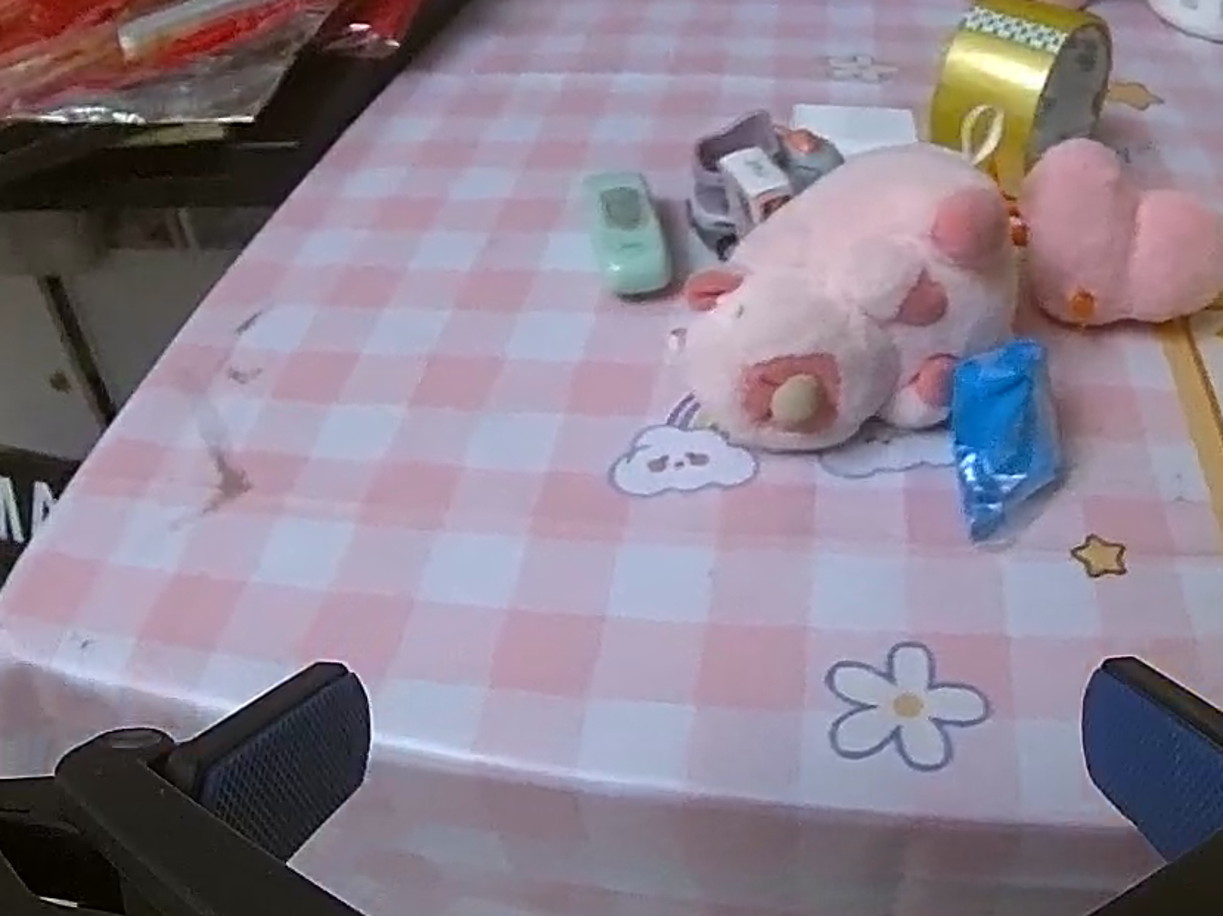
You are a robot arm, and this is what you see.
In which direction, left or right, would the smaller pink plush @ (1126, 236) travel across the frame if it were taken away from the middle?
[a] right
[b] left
[a]
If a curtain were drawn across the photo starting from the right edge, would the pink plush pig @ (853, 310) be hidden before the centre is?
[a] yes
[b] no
[a]
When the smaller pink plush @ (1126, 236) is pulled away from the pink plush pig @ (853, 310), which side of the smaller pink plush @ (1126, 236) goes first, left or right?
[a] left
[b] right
[b]
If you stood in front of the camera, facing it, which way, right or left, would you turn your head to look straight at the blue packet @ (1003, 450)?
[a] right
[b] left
[b]
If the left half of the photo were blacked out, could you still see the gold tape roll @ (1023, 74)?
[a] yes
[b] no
[a]
